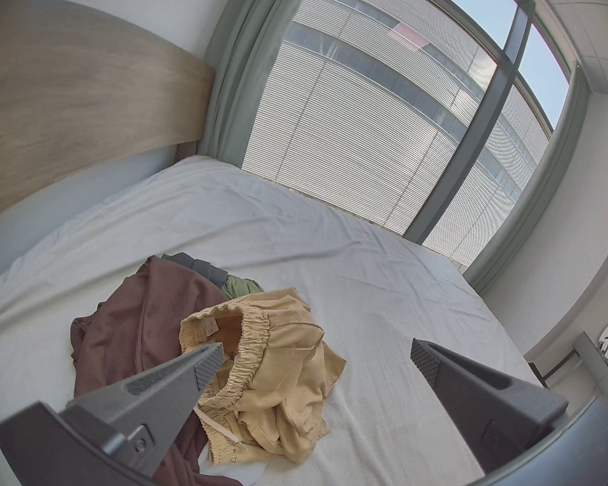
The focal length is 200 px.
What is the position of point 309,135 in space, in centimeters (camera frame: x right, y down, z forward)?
(2.9, -64.3, 112.3)

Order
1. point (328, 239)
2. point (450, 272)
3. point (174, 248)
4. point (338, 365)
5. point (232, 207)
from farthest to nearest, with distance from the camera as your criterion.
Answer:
1. point (450, 272)
2. point (328, 239)
3. point (232, 207)
4. point (174, 248)
5. point (338, 365)

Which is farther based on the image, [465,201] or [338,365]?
[465,201]

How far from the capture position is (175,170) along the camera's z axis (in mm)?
734

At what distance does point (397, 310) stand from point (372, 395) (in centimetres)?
32.0

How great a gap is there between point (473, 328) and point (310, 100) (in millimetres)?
1443

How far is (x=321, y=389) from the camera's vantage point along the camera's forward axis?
10.67 inches

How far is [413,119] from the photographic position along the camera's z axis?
42.37 inches

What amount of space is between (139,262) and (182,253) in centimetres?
10.3

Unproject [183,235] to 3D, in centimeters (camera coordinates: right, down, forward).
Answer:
(-30.1, -1.8, 46.4)

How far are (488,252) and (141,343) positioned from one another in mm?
2167

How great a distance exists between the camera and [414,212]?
141.6 centimetres

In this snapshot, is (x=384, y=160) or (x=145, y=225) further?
(x=384, y=160)

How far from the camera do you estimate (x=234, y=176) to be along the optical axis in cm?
94.4

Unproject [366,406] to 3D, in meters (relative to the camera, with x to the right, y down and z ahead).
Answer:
(0.112, 0.302, 0.299)

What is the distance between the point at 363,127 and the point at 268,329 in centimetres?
127.7

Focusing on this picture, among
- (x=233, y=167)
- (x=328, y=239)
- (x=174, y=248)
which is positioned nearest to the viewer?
(x=174, y=248)

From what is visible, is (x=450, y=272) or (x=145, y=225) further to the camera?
(x=450, y=272)

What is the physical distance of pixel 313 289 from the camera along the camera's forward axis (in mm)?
514

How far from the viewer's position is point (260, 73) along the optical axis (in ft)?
2.664

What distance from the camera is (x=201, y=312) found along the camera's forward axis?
22.4cm

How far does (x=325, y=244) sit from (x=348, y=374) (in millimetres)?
471

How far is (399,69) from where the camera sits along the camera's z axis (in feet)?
3.028
